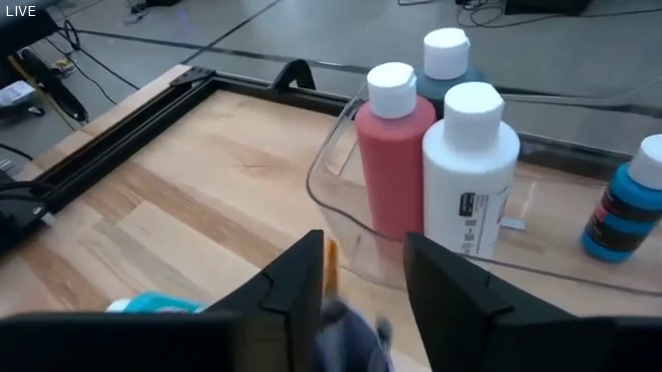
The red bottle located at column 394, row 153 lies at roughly 20.2cm from the camera.
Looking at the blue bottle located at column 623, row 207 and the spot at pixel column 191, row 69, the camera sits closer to the blue bottle located at column 623, row 207.
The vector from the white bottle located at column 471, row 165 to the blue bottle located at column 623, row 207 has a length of 13.2cm.
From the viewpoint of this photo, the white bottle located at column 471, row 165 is 17.0cm away.
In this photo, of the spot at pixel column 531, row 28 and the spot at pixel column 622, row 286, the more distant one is the spot at pixel column 531, row 28.
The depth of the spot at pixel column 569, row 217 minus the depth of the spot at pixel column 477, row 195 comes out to 11.4cm.
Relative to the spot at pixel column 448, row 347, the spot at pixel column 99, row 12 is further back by 436.4cm.
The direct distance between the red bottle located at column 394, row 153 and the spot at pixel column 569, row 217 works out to 19.6cm.
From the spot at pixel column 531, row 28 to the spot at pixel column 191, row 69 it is 232.2cm.
